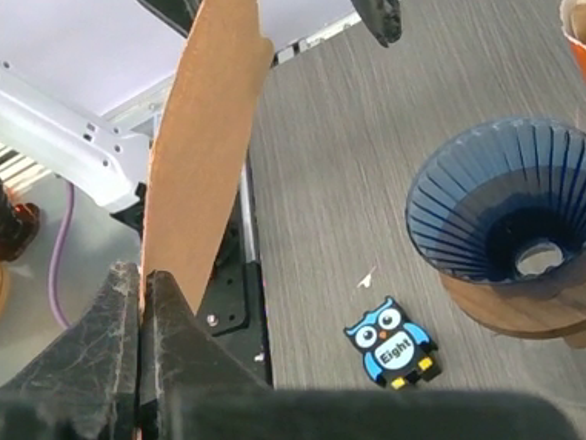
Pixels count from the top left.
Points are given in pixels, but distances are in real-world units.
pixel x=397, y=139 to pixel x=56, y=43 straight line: 46 cm
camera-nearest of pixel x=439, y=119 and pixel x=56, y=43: pixel x=439, y=119
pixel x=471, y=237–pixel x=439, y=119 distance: 28 cm
